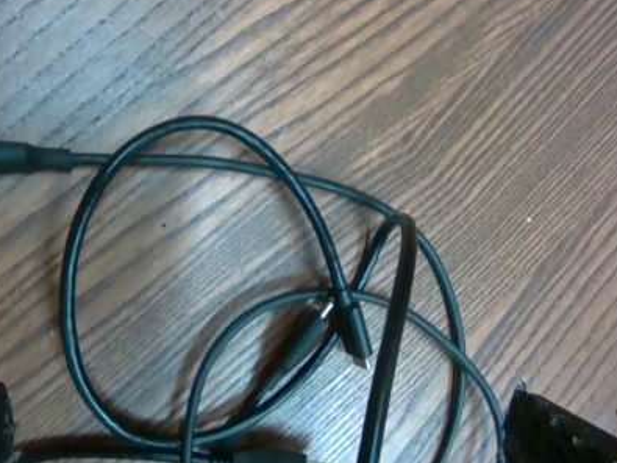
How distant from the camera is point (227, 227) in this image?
18.3cm

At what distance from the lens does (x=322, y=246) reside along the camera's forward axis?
0.627ft

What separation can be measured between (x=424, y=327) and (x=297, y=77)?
0.114 m

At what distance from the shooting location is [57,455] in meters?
0.165

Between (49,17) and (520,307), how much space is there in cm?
22.4

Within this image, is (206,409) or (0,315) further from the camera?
(206,409)

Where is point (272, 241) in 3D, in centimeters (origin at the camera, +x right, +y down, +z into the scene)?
(-1.4, 0.4, 19.1)

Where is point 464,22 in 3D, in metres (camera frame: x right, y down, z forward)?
(0.064, -0.086, 0.214)

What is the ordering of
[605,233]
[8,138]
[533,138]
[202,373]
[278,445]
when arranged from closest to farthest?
[8,138] < [202,373] < [278,445] < [533,138] < [605,233]

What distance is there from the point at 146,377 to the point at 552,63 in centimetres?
21.6

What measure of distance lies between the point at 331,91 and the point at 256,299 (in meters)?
0.083

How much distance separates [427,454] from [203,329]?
12.0cm

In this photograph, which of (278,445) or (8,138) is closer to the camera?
(8,138)

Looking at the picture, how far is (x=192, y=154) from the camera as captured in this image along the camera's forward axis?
0.577ft

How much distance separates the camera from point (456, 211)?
0.222m

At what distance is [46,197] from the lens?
0.520 feet

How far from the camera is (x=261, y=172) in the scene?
0.184 meters

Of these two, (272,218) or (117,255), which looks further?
(272,218)

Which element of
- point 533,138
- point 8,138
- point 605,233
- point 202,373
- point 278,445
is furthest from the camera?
point 605,233

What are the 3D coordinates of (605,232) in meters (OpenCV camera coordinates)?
(0.143, 0.000, 0.257)

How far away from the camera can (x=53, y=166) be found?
0.152 m

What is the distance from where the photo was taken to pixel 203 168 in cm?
17.7

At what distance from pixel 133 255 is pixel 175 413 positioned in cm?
6.1
